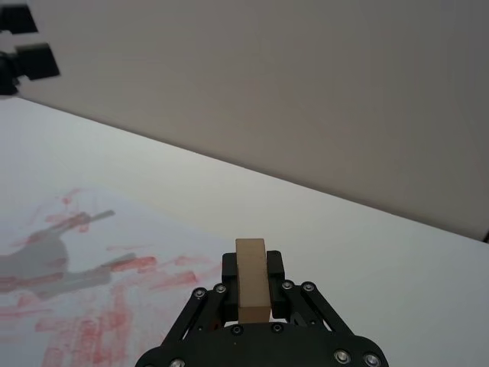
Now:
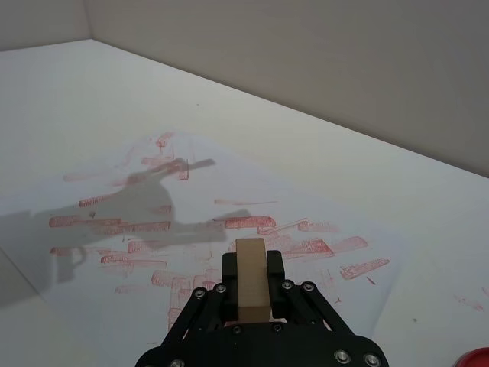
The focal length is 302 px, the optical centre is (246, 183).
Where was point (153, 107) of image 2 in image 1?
[66, 165]
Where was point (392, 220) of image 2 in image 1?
hidden
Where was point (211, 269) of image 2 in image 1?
[91, 310]
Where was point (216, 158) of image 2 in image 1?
[116, 208]
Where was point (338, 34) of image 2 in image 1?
[219, 91]
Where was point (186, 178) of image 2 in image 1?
[86, 230]
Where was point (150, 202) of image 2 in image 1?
[47, 257]
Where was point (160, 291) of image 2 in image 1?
[42, 336]
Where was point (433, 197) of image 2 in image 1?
[297, 222]
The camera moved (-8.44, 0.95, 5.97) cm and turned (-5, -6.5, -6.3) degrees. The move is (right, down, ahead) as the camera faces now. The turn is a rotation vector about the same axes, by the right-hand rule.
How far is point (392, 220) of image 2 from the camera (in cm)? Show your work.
Same point in image 1: hidden, so can't triangulate
Estimated depth ≈ 25.9 cm
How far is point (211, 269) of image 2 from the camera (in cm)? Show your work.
Same point in image 1: (91, 310)
Lens distortion: small
With the camera's turn undone = (91, 310) rotated by (5, 6.5, 6.3) degrees = (125, 260)
Shift in x = 125 - 211 = -86 px
Pixels from centre = 125 - 246 = -121 px
Depth = (focal length · move right - pixels from centre · move ahead) / shift = (302 · (-8.44) - (-121) · 5.97) / (-86) = (-2548.88 - (-722.37)) / (-86) = -1826.51 / (-86) = 21.2 cm
